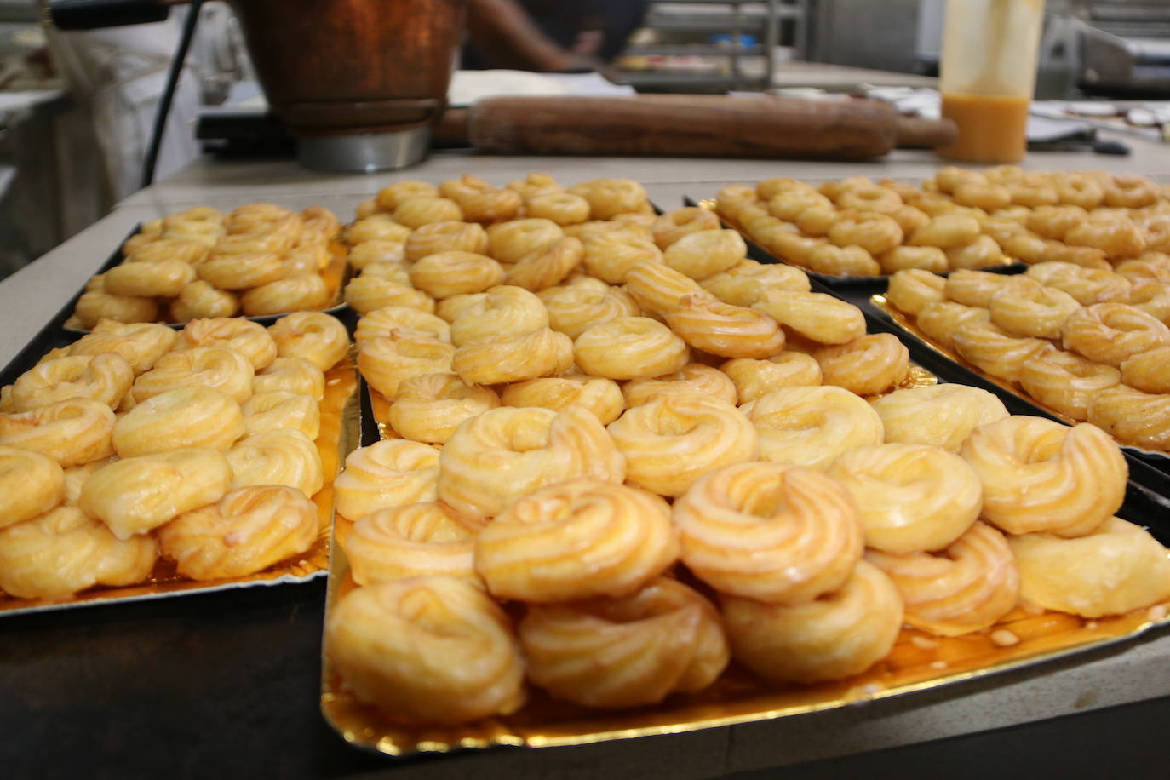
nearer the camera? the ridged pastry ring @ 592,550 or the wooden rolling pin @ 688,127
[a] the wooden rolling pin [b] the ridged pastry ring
b
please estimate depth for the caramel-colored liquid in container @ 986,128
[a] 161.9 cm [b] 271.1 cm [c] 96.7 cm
c
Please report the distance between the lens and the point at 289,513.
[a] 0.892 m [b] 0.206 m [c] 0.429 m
c
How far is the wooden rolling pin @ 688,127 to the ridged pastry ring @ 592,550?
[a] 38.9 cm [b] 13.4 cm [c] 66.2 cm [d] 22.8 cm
c
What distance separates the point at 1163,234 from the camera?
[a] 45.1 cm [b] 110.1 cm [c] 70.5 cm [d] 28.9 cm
c
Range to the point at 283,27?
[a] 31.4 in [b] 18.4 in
a
